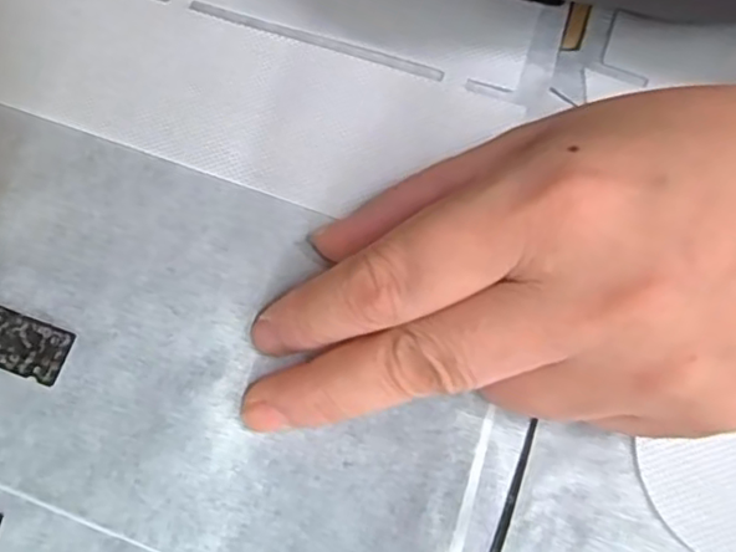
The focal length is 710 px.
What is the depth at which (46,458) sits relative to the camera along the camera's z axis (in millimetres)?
181

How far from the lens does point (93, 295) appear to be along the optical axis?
0.630ft

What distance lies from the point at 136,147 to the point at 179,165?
0.01 meters

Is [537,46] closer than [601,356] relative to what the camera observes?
No

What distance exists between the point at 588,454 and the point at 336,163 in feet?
0.34

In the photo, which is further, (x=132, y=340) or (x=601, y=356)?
(x=132, y=340)

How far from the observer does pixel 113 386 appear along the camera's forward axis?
0.19 m

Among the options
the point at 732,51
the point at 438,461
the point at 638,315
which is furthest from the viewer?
the point at 732,51

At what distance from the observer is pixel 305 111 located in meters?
0.21

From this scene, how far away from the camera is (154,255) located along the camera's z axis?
0.649 feet

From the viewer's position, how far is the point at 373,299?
0.541 ft

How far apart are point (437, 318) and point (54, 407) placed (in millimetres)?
106

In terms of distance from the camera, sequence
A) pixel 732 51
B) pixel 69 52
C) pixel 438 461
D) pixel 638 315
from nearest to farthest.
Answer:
pixel 638 315, pixel 438 461, pixel 69 52, pixel 732 51

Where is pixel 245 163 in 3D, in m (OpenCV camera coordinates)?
(-0.038, -0.034, 0.209)

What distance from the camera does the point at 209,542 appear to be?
181 millimetres

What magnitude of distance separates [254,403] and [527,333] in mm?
72

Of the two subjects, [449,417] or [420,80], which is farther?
[420,80]

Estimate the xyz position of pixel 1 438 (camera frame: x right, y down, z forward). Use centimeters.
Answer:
(-10.0, 4.4, 18.0)

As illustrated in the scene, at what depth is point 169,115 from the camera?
0.21 metres

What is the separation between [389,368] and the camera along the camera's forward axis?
0.17 meters

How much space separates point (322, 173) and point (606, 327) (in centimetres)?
9.4

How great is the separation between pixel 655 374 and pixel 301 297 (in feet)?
0.26

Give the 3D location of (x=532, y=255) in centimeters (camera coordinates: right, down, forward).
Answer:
(3.3, -0.4, 15.5)
